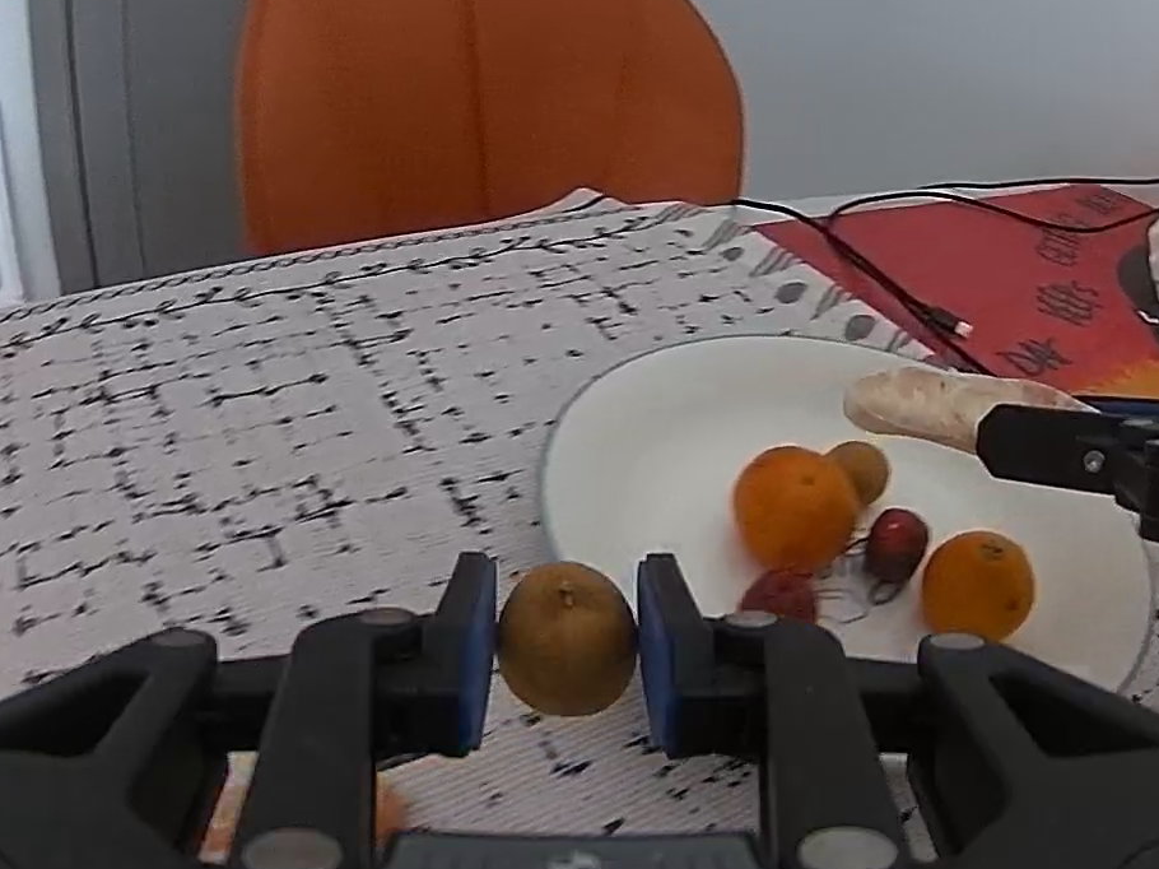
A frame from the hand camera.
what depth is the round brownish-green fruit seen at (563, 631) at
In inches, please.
5.0 in
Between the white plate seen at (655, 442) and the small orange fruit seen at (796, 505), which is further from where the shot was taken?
the white plate
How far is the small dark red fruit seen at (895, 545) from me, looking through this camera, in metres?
0.293 m
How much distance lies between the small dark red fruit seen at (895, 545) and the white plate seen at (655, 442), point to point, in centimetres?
9.2 cm
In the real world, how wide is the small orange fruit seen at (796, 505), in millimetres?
40 mm
